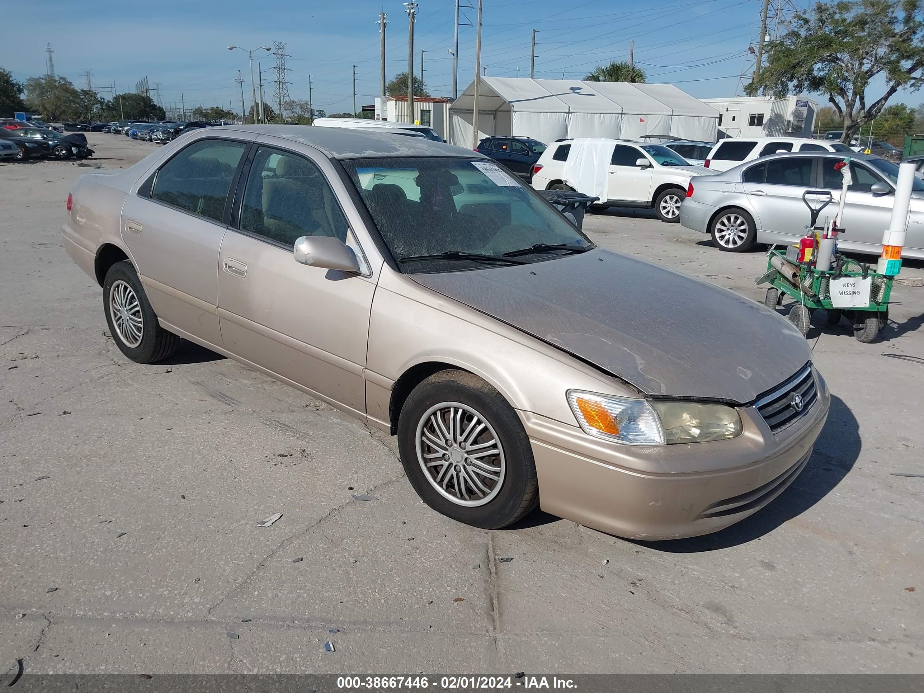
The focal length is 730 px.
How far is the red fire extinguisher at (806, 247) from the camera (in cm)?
636.7
